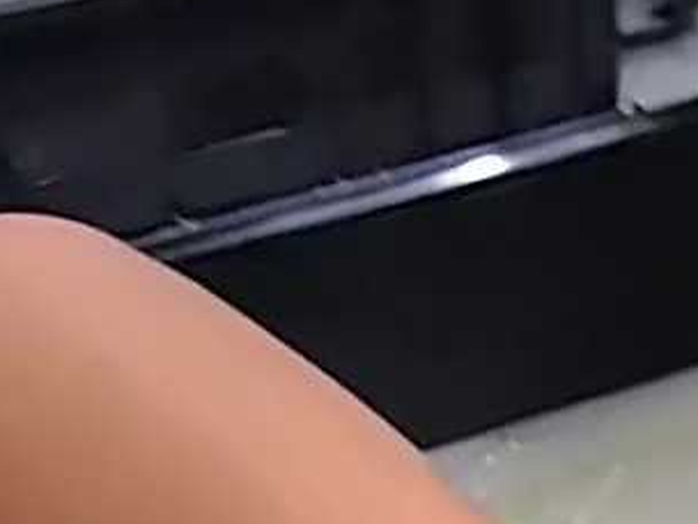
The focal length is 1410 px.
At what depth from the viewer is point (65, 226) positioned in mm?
330

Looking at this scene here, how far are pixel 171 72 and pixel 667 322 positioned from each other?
0.825 feet

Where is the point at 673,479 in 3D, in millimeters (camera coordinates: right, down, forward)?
(129, 87, 551)

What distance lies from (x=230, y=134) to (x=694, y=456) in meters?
0.28

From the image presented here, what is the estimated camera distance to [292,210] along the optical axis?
1.603ft

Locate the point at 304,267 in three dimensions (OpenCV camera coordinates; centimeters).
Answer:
(-1.5, 0.2, 49.9)

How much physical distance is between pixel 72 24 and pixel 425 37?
0.17 metres

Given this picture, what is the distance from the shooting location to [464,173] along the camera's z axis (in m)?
0.49

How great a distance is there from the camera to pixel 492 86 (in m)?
0.73

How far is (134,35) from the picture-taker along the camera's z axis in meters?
0.63

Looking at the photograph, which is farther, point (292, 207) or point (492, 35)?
point (492, 35)

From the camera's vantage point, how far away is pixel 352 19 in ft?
2.19

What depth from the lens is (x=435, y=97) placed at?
2.364 ft

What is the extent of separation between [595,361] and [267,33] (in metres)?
0.22

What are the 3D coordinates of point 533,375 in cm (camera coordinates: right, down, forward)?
(7.4, 4.6, 56.1)

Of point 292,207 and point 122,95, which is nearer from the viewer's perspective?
point 292,207

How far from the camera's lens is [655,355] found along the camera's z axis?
1.877 feet

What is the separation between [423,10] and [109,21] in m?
0.15

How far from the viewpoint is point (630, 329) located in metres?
0.56

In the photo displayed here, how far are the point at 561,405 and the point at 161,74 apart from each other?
0.774ft
